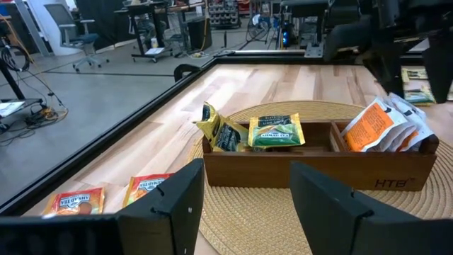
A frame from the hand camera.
In a photo editor, should I drag the orange tea sachets seen at column 378, row 127 right or left to bring it horizontally closer to the green-and-yellow sachet seen at column 274, row 132?
Left
Spin the picture half a turn in its own plane. Which side of the orange tea sachets seen at column 378, row 127 is the green-and-yellow sachet seen at column 274, row 132 on then, right or left?
Right
